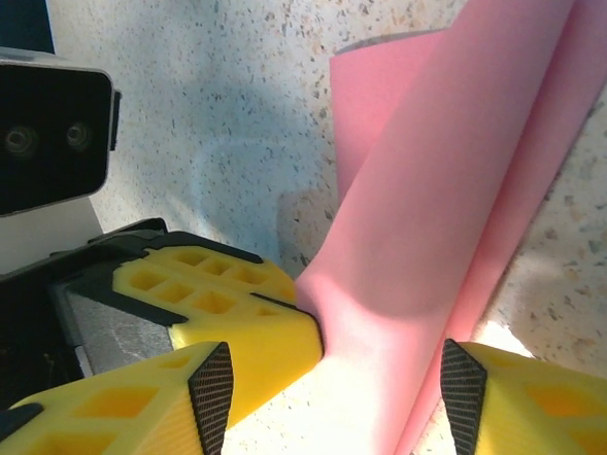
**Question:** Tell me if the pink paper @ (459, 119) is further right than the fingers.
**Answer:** Yes

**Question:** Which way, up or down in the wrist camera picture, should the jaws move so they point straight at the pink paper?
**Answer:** Up

